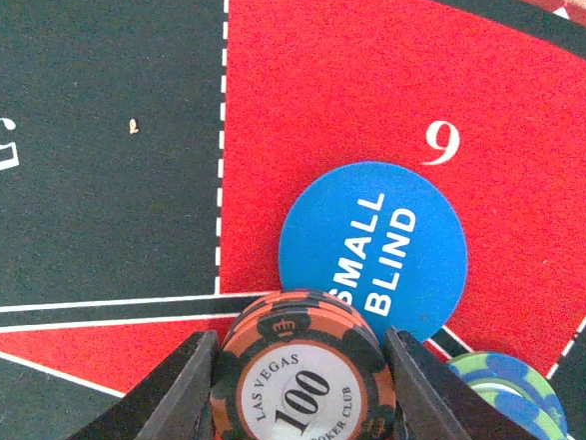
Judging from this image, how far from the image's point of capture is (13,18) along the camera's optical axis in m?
0.102

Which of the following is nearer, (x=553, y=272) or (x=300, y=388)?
(x=300, y=388)

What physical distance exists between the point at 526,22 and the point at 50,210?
0.140 meters

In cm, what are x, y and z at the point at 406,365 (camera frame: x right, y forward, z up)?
(2.2, 7.4, -2.8)

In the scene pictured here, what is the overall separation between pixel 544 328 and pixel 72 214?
0.127m

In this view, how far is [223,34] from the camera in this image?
0.104m

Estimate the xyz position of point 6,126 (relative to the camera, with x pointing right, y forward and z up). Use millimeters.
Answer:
(-75, 100, 24)

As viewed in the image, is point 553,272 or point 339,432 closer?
point 339,432

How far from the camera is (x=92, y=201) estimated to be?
100 mm

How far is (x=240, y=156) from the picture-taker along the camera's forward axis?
0.102 meters

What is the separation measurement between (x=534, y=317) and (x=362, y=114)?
0.071 meters

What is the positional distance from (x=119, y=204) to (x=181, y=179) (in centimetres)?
1.7

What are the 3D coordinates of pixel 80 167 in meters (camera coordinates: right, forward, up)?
(-0.055, 0.100, 0.014)

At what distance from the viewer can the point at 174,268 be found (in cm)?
10.0

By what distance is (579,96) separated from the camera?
0.107m

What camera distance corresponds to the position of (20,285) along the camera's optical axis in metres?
0.098

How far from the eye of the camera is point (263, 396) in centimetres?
8.3

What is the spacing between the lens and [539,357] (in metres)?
0.102

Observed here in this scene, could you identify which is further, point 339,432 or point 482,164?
point 482,164

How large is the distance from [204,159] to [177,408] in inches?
2.37

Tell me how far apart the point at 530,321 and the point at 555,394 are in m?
0.018
